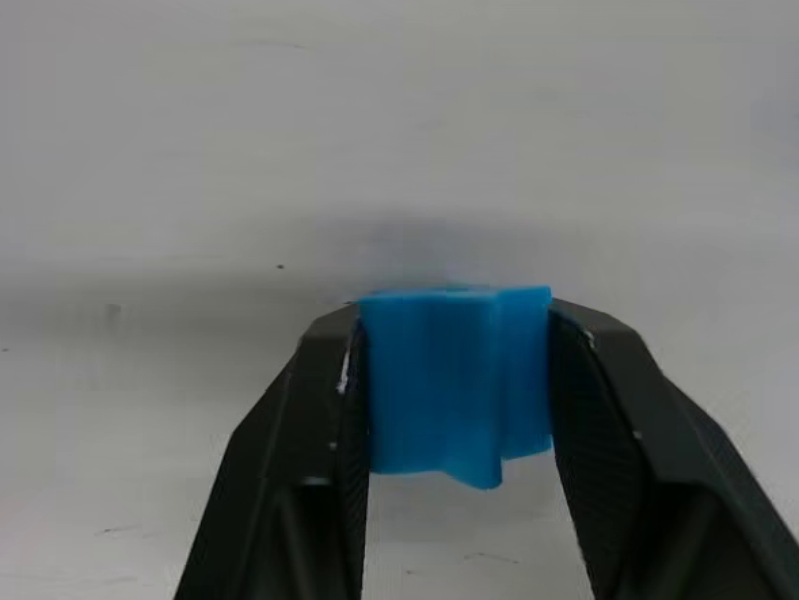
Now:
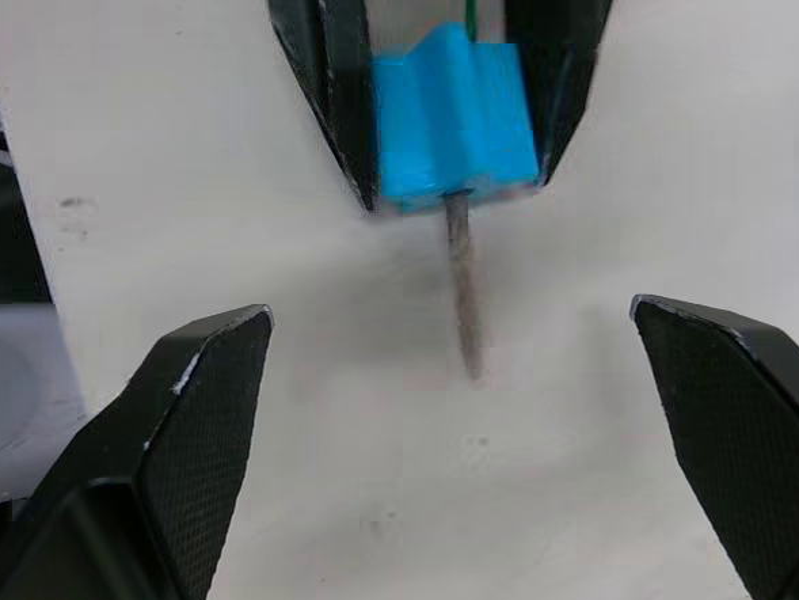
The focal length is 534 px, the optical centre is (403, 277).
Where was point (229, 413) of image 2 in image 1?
on the gripper
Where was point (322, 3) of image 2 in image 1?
moved
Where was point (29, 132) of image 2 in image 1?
out of view
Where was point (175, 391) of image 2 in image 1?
on the gripper
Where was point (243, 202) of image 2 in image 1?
out of view
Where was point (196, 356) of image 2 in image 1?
on the gripper
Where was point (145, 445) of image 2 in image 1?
on the gripper
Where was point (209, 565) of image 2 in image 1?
on the gripper
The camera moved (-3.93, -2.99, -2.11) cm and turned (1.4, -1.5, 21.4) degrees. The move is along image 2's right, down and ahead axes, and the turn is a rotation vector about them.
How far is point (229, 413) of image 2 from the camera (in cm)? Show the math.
Same point in image 1: it moves with the camera, so can't triangulate
Depth ~ 7.9 cm
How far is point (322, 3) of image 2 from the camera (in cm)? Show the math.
Same point in image 1: it moved, so can't triangulate
Depth ~ 9.2 cm
